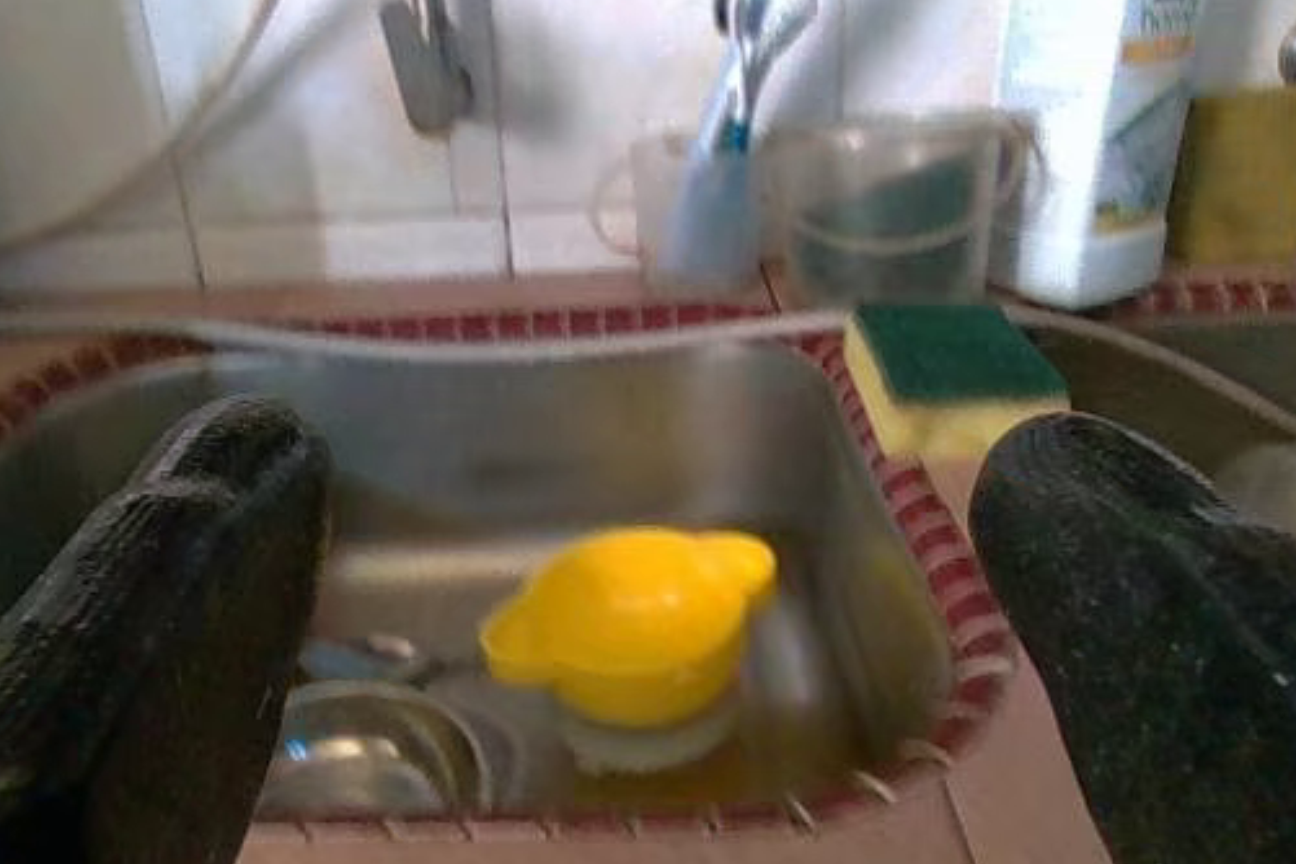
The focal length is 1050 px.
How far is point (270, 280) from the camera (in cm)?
62.9
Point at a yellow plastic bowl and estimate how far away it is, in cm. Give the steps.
Pixel: (629, 622)
Opposite edges: (482, 627), (743, 627)
Size in pixels = 743 - 482 = 261 px
Physical size ≈ 12.0 cm
Distance from the camera = focal length * physical size / size in pixels = 1050 * 12.0 / 261 = 48.3 cm
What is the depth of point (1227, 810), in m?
0.07
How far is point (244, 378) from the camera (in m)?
0.56
